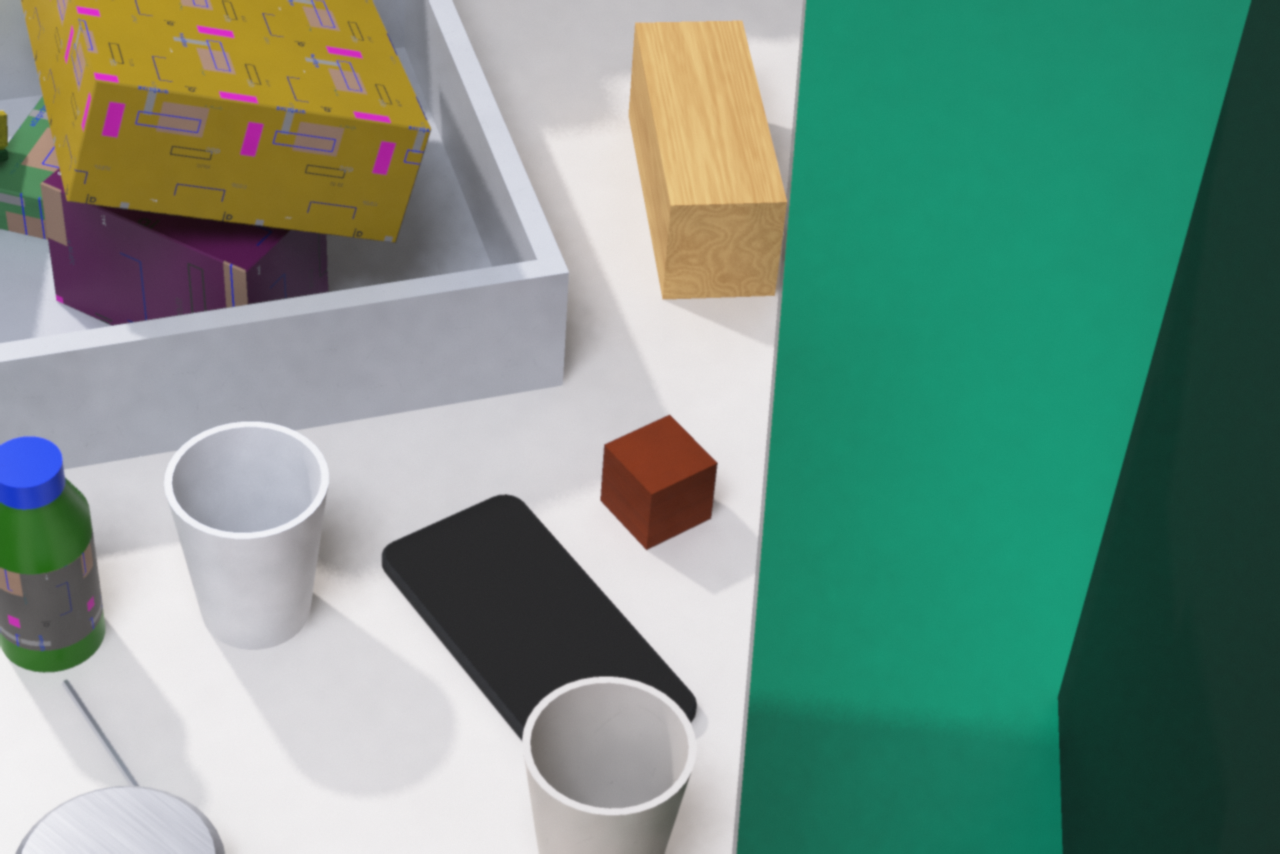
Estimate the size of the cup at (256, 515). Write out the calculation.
True size ≈ 10.0 cm
Edge pixels: (230, 424), (292, 637)
Size in the image = sqrt((292 - 230)^2 + (637 - 424)^2) = 222 px
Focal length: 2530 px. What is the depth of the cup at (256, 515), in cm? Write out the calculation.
Distance from the camera = focal length * true size / size in the image = 2530 * 10.0 / 222 = 114.0 cm
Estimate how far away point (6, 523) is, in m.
1.056
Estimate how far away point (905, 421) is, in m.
2.254
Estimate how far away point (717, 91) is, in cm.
133.7
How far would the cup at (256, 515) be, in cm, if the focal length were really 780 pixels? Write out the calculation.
Distance from the camera = focal length * true size / size in the image = 780 * 10.0 / 222 = 35.1 cm
